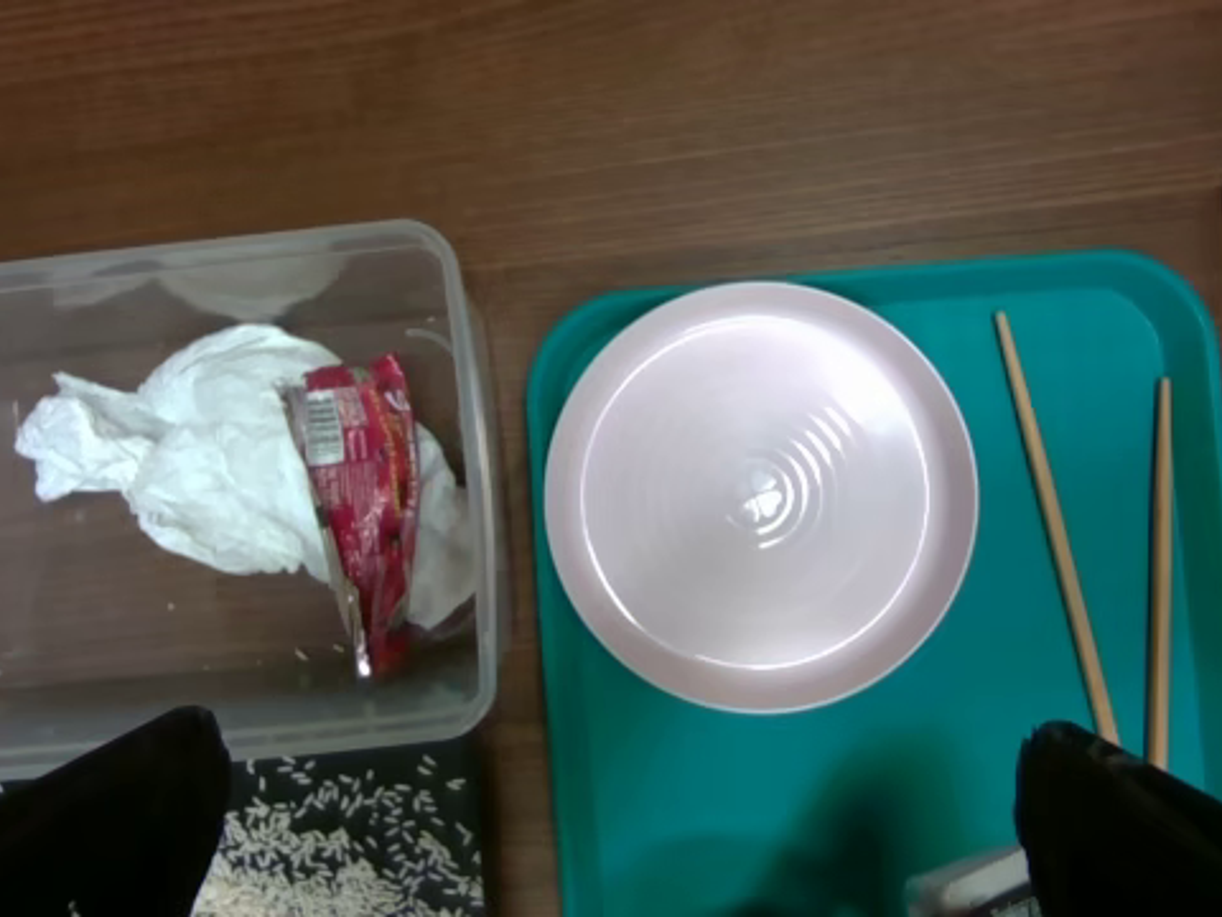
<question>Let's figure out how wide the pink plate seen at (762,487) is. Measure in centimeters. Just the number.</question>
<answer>19</answer>
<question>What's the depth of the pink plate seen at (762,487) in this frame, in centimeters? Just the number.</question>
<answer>38</answer>
